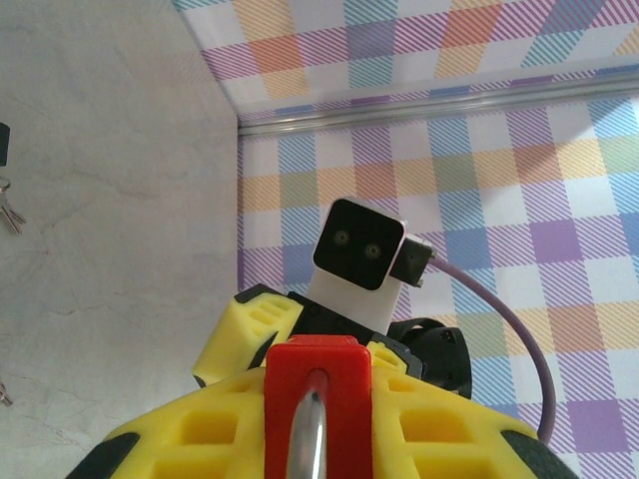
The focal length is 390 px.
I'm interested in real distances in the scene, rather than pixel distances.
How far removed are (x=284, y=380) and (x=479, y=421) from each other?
36 mm

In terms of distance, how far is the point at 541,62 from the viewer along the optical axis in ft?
2.620

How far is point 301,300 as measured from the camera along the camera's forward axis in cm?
21.5

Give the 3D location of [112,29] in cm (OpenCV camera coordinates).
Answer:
(-21.6, -22.7, 41.6)

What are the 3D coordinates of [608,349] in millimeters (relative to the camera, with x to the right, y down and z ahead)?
(562, 208, 740)

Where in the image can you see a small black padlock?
(3, 145)

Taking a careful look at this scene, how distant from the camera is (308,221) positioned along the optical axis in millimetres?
885

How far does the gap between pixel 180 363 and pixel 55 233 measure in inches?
10.04

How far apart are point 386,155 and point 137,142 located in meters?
0.592

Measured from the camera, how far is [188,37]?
2.066ft

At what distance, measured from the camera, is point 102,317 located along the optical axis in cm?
36.0

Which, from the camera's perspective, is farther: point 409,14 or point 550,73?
point 550,73

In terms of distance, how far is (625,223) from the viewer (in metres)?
0.795

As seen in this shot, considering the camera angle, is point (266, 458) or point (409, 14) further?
point (409, 14)

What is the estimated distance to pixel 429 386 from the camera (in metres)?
0.079

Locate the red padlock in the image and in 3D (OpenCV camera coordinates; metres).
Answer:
(344, 407), at (0.006, 0.032, 0.075)

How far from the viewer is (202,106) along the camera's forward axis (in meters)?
0.663

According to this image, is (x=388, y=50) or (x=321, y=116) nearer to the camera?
(x=388, y=50)
